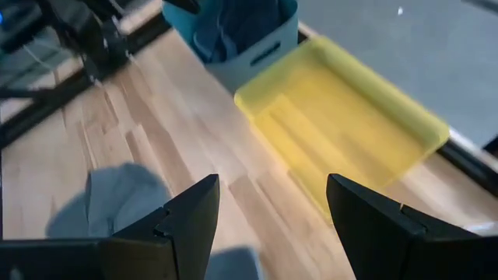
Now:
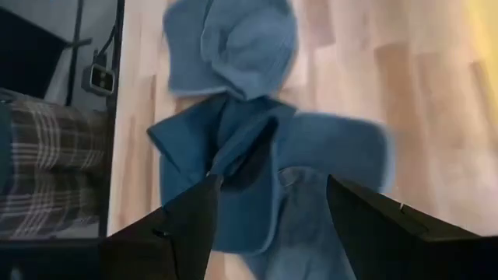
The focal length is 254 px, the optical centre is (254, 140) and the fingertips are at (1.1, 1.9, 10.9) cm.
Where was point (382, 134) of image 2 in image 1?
[250, 254]
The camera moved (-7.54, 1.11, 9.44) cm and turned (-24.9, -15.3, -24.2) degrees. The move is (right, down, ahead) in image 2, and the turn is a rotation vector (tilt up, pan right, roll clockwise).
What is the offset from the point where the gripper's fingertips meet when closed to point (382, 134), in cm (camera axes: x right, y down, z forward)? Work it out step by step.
Same point in image 1: (250, 254)
Lens distortion: small
With the camera's turn undone = (250, 254) rotated by (24.9, 15.3, 24.2) degrees = (294, 143)
Parallax in x = 294 - 382 = -88 px
Pixels from centre = 294 - 254 = 40 px
Depth = (focal length * move right - pixels from centre * move ahead) / parallax = (254 * (-7.54) - 40 * 9.44) / (-88) = (-1915.16 - 377.6) / (-88) = -2292.76 / (-88) = 26.1 cm
Right of the camera = (x - centre x) * depth / focal length = (382 - 254) * 26.1 / 254 = 13.2 cm
Down from the camera = (y - centre y) * depth / focal length = (134 - 140) * 26.1 / 254 = -0.6 cm
From the fingertips = (right, down, depth) - fingertips = (13.2, -0.6, 26.1) - (1.1, 1.9, 10.9) = (12.1, -2.5, 15.2) cm
Between the fingers? no
